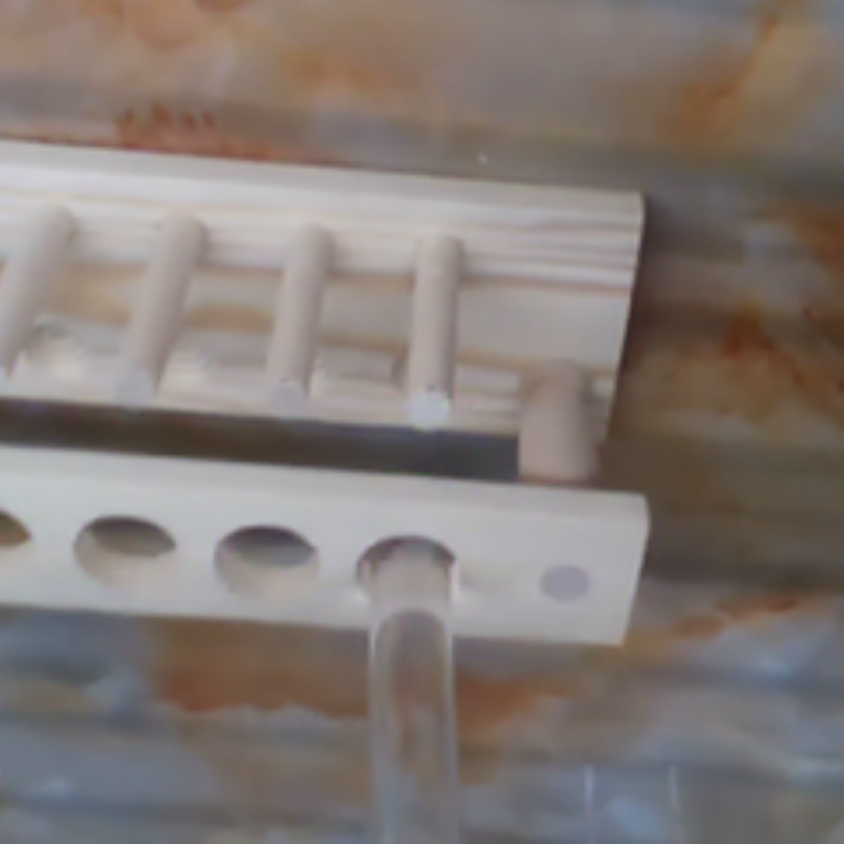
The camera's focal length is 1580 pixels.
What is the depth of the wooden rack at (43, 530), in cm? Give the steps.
True span ≈ 10.1 cm
Opposite edges: (37, 605), (69, 147)
Span in pixels = sqrt((69 - 37)^2 + (605 - 147)^2) = 459 px
Distance from the camera = focal length * true span / span in pixels = 1580 * 10.1 / 459 = 34.8 cm
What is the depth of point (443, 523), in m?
0.315
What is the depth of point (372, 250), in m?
0.357
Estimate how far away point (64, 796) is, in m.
0.492
